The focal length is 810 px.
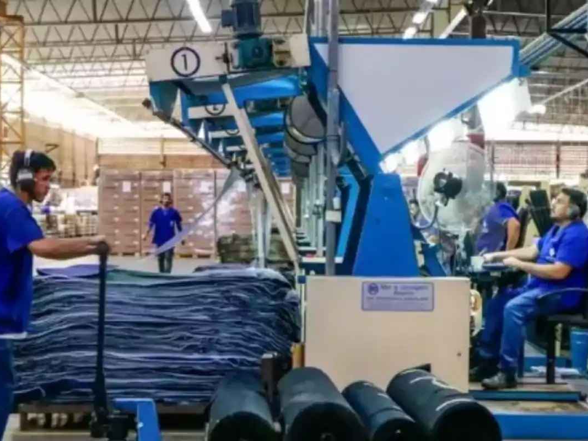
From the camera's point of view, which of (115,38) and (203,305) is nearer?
(203,305)

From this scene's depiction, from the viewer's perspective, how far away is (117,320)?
513 centimetres

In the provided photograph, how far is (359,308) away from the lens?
156 inches

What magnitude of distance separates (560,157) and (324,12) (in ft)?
89.6

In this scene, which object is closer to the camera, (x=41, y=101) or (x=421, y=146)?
(x=421, y=146)

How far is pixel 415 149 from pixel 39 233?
200 inches

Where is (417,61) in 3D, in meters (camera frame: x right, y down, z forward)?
(0.62, -0.79, 4.07)

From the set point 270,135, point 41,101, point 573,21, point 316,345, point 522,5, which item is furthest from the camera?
point 41,101

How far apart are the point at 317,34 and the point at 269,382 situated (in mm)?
2176

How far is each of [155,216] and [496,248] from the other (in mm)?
7276

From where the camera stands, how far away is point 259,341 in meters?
5.11

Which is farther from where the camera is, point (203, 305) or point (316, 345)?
point (203, 305)

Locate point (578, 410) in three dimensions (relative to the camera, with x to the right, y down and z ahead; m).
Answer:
(1.69, 1.13, 4.85)

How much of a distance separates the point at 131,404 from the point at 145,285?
5.90 ft

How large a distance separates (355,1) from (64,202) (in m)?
11.8

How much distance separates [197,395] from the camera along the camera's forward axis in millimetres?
4949

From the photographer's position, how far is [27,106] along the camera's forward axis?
27.7 metres

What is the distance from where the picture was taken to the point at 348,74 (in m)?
4.05

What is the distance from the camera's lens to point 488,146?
11017mm

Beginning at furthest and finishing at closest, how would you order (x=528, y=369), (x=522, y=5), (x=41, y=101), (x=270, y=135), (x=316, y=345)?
(x=41, y=101)
(x=522, y=5)
(x=270, y=135)
(x=528, y=369)
(x=316, y=345)

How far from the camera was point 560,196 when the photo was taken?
557 centimetres

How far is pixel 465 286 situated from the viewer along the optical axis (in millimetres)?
4025

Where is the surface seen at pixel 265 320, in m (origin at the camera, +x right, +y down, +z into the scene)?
(-0.18, 0.63, 5.19)
